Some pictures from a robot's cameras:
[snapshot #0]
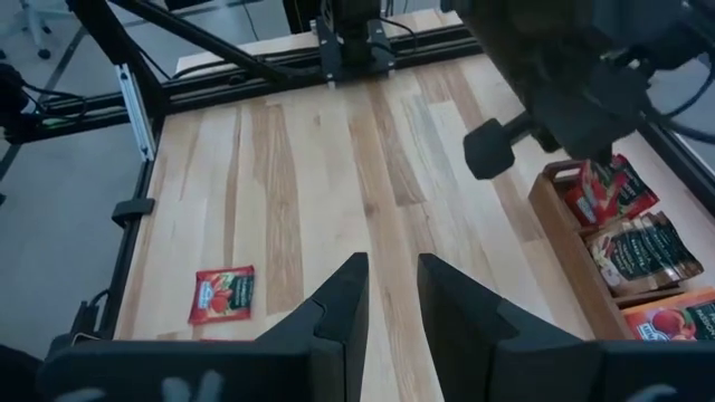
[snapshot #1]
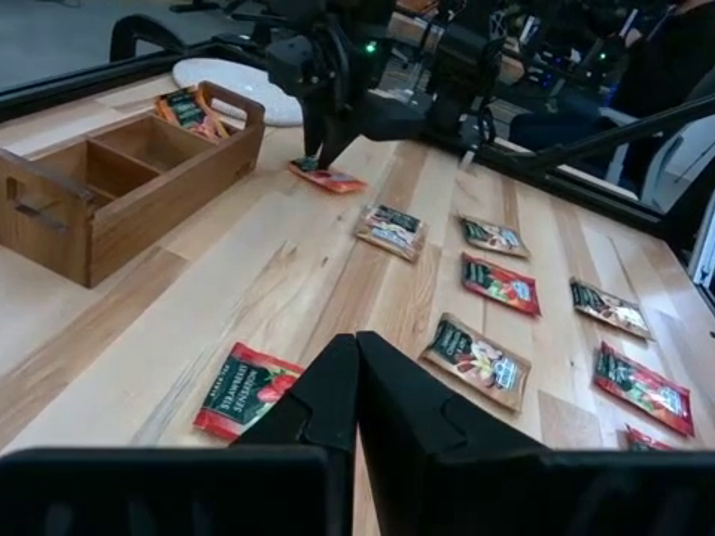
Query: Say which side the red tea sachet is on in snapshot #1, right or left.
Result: right
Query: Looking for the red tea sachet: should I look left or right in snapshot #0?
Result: left
